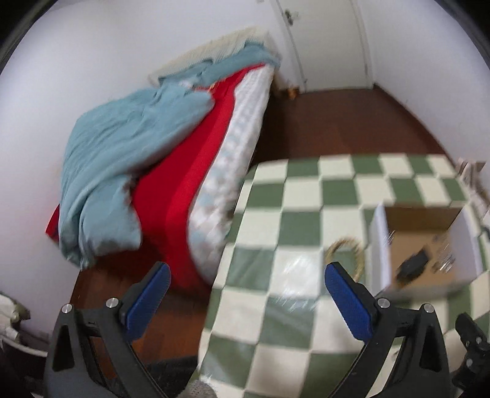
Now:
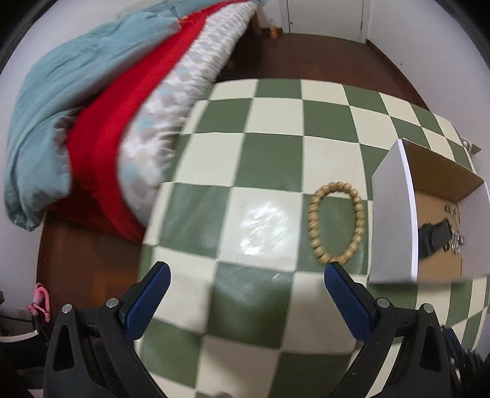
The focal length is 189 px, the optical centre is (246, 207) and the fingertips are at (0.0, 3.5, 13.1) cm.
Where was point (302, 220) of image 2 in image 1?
[322, 265]
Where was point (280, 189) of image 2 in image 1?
[307, 246]
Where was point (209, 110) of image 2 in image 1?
[254, 192]
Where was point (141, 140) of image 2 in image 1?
[205, 213]
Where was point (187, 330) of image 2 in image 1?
[245, 342]
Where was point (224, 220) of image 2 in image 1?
[271, 270]
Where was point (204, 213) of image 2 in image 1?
[257, 266]
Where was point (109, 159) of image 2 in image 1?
[181, 225]
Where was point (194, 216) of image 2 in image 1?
[250, 269]
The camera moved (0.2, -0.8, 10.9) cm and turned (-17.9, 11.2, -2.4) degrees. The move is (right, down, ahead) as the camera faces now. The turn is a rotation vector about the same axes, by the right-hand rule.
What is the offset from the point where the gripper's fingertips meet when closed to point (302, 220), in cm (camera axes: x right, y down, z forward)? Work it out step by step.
Match in image 1: (322, 265)
Lens distortion: too large to triangulate
Depth by eye ≈ 18.1 cm
Right of the camera = (x - centre x) * depth / focal length = (302 - 246) * 18.1 / 189 = 5.4 cm
Down from the camera = (y - centre y) * depth / focal length = (220 - 207) * 18.1 / 189 = 1.2 cm
From the fingertips = (right, down, depth) - fingertips = (5.4, 1.2, 18.1) - (0.0, 3.5, 13.1) = (5.4, -2.3, 5.0) cm
Between the fingers? no
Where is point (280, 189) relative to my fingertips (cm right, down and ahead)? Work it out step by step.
Match in image 1: (307, 246)
Lens distortion: too large to triangulate
Depth by eye ≈ 19.7 cm
Right of the camera = (x - centre x) * depth / focal length = (280 - 246) * 19.7 / 189 = 3.5 cm
Down from the camera = (y - centre y) * depth / focal length = (189 - 207) * 19.7 / 189 = -1.9 cm
From the fingertips = (right, down, depth) - fingertips = (3.5, -1.9, 19.7) - (0.0, 3.5, 13.1) = (3.5, -5.4, 6.6) cm
Between the fingers? no
